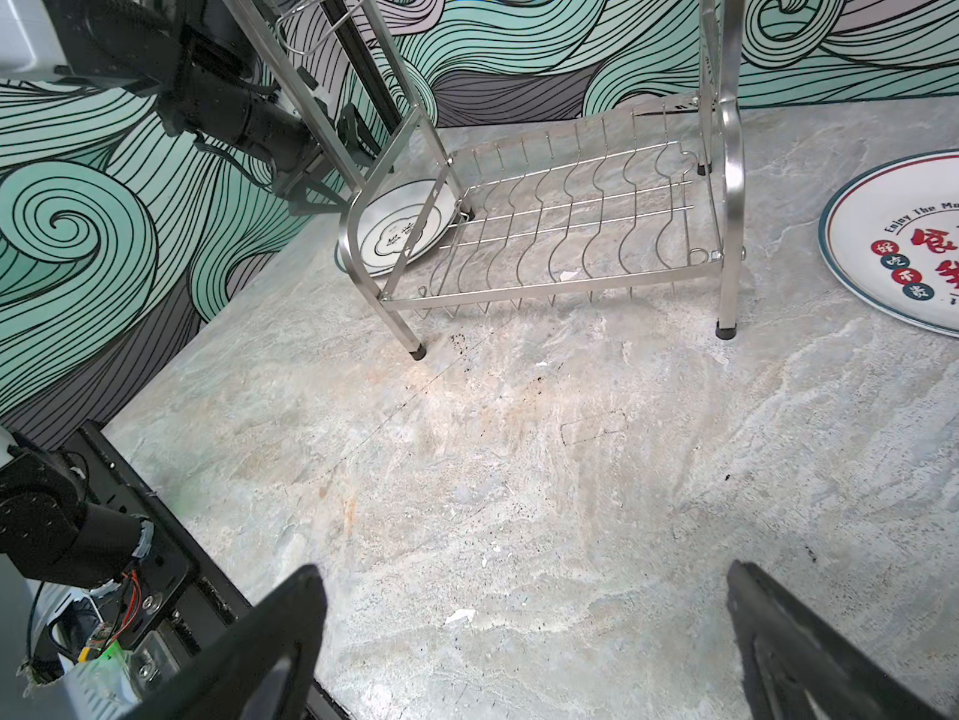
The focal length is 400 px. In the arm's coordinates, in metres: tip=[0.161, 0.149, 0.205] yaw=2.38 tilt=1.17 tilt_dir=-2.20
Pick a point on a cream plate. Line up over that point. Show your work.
Cream plate: pixel (949, 233)
Where the gripper would land: (618, 658)
Error right in the picture ≈ 0.307 m
Error up in the picture ≈ 0.257 m
Picture right, in the arm's axes = (cos(yaw), sin(yaw)) = (cos(2.38), sin(2.38)) = (-0.724, 0.690)
Picture up, in the arm's axes = (-sin(yaw), cos(yaw)) = (-0.690, -0.724)
Move = error right × picture right + error up × picture up = 0.307 × (-0.724, 0.690) + 0.257 × (-0.690, -0.724) = (-0.400, 0.026) m
Target = tip + move = (0.161, 0.149) + (-0.400, 0.026) = (-0.239, 0.175) m
Distance to move = √((-0.400)² + 0.026²) = 0.401 m
Lined up before the move (within 0.02 m)? 0.401 ≥ 0.02, so no
